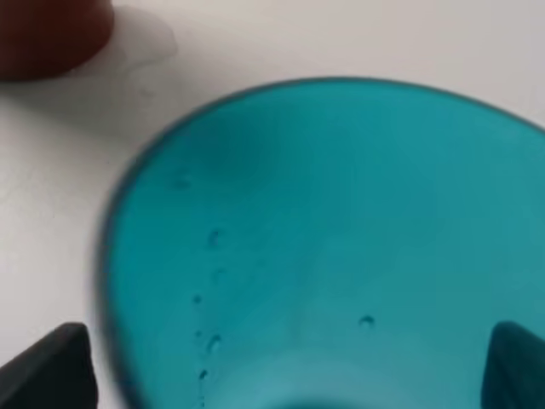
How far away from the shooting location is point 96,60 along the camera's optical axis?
0.681 ft

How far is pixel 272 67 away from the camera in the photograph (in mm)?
214

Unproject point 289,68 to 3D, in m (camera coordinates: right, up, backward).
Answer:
(0.006, 0.057, -0.215)

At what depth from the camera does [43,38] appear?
191mm

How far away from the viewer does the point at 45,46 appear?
19.3cm

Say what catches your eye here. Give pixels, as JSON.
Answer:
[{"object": "cup", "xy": [324, 247]}]

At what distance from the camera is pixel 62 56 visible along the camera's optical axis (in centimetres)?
19.9

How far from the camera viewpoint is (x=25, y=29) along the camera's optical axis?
0.185 meters

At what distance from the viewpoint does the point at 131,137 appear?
0.188 metres

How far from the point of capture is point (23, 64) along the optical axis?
0.635ft

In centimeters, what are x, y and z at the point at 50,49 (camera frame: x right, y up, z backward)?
(-8.3, 5.8, -19.5)
